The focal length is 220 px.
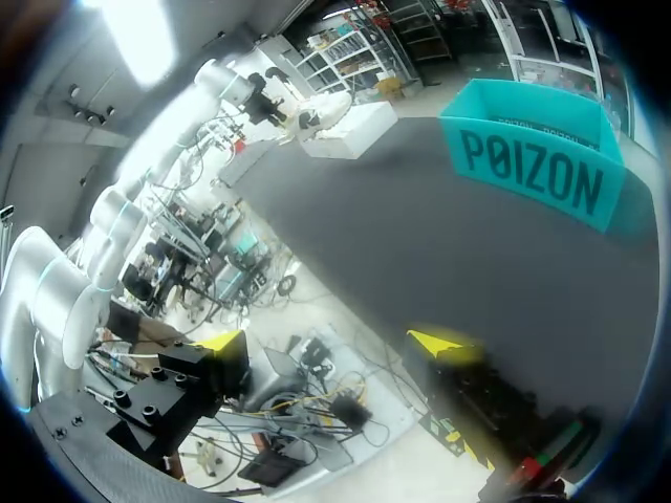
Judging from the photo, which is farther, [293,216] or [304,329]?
[304,329]

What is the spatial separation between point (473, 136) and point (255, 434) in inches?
50.40

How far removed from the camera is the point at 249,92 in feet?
1.713

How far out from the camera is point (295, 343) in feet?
4.606

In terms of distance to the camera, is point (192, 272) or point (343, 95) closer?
point (343, 95)

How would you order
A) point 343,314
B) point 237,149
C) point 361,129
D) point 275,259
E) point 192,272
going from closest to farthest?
point 361,129, point 343,314, point 275,259, point 192,272, point 237,149

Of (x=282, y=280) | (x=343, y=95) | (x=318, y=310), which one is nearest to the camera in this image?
(x=343, y=95)

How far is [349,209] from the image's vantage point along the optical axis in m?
0.606

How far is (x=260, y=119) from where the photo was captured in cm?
61.4

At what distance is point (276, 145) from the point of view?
5.715 ft

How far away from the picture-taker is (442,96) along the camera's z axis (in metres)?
2.238

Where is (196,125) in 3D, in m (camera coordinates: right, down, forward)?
(-0.421, -0.409, 0.523)

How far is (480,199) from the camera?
37.4 cm

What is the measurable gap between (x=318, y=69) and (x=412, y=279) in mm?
5825

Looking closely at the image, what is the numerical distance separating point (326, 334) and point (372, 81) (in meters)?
4.260

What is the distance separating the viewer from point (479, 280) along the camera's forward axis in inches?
11.93

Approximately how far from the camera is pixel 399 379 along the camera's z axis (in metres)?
0.897

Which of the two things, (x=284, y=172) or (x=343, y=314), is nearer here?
(x=284, y=172)

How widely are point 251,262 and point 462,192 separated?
209.3cm

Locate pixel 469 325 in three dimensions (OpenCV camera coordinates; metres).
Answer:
(0.215, 0.110, 0.278)

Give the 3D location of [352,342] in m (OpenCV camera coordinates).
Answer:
(0.135, 0.501, 1.184)

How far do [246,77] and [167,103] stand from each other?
185.7 centimetres

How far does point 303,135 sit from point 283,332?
132.4cm
